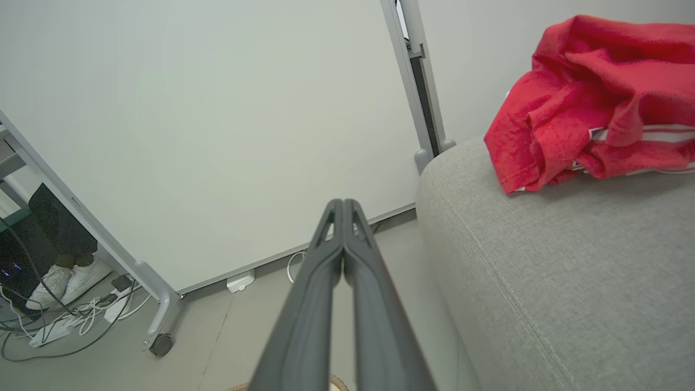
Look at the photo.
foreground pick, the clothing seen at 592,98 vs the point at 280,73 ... The clothing seen at 592,98
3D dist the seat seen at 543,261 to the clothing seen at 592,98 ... 15.7 centimeters
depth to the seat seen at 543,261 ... 23.0 centimeters
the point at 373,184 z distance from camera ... 79.3 centimeters
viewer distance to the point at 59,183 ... 70.7 centimeters
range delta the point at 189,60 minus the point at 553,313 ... 40.1 centimeters
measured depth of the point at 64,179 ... 70.4 centimeters
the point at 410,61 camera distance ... 65.2 centimeters
